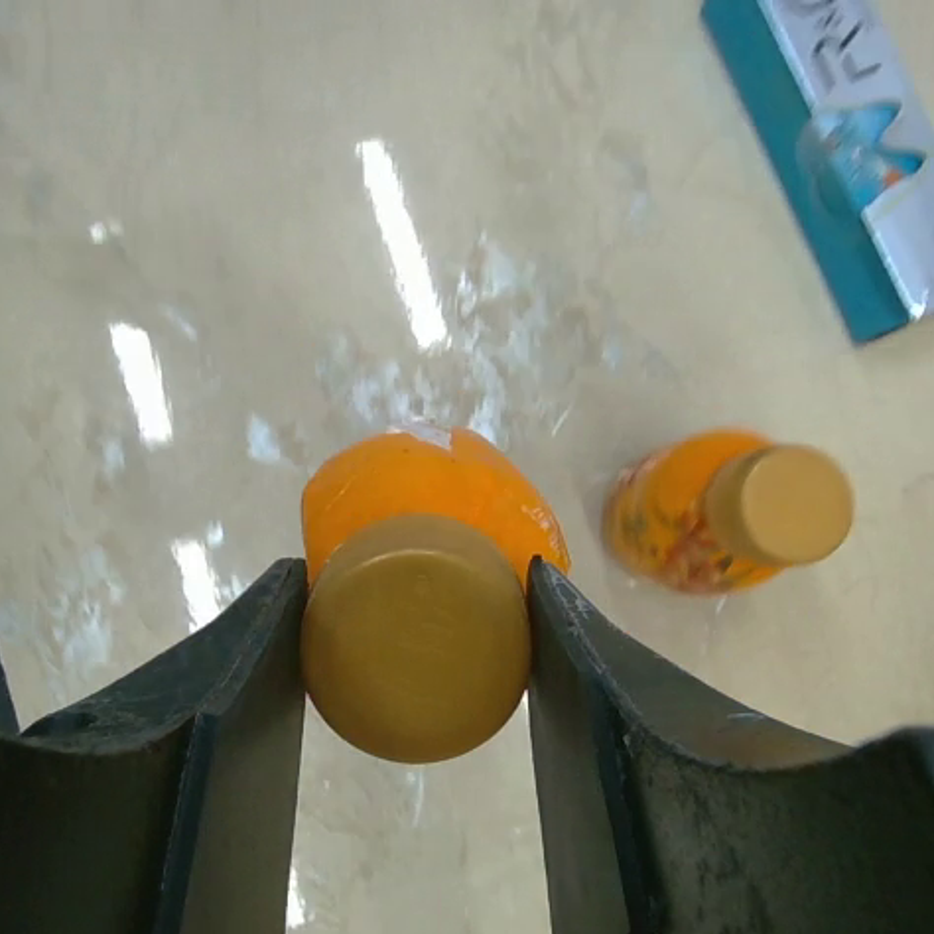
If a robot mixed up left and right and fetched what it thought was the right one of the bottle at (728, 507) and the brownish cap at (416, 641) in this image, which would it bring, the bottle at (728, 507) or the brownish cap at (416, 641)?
The brownish cap

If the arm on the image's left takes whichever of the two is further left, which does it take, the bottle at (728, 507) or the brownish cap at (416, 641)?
The brownish cap

